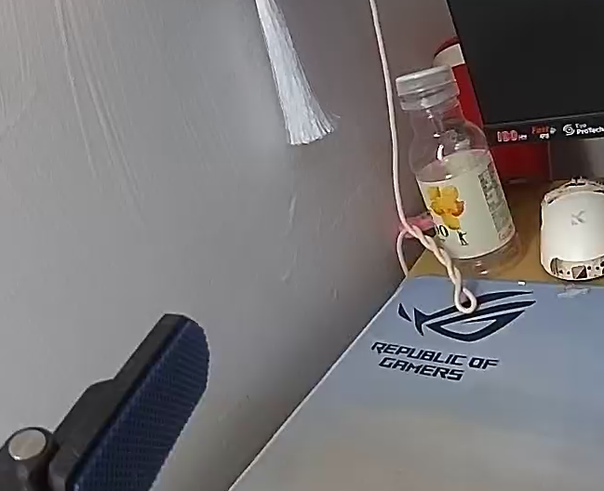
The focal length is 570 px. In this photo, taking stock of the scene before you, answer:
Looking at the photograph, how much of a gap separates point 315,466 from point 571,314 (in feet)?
0.587

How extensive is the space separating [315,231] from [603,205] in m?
0.208

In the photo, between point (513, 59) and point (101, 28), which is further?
point (513, 59)

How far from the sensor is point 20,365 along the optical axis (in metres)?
0.268

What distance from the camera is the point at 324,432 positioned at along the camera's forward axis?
0.328 meters

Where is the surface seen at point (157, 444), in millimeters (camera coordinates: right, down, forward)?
(-26, 34, 92)

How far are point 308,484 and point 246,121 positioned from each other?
8.85 inches

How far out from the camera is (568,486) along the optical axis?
228 millimetres

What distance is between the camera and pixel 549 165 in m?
0.494

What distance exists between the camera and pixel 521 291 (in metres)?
0.365

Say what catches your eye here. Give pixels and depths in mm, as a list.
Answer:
- white mouse (581, 230): 351 mm
- plastic bottle (459, 179): 370 mm

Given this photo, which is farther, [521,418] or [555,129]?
[555,129]

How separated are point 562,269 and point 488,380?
0.331 ft

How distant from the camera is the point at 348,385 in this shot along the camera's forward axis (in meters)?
0.357

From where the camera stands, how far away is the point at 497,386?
11.93 inches

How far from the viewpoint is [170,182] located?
1.091 ft

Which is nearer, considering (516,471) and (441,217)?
(516,471)

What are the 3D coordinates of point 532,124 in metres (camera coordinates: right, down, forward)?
(0.148, -0.078, 0.344)
